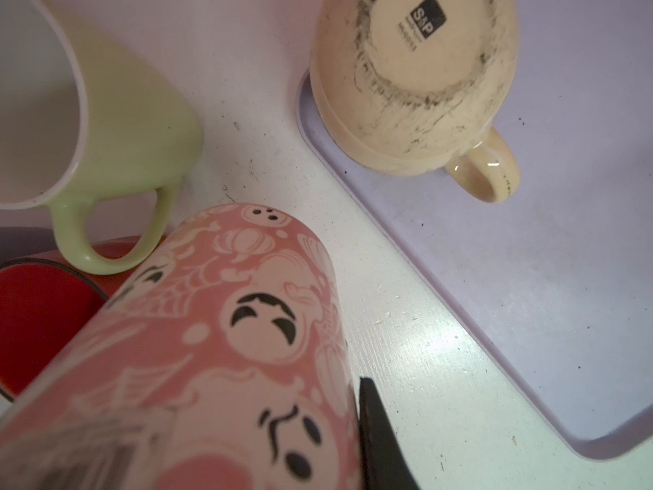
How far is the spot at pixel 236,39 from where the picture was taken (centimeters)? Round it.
19 centimeters
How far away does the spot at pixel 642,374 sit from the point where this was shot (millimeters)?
206 millimeters
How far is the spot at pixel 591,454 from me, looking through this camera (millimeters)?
218 millimeters
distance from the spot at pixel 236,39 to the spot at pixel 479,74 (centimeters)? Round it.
17 centimeters
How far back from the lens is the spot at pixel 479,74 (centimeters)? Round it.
10 centimeters
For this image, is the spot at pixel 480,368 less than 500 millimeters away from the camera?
yes
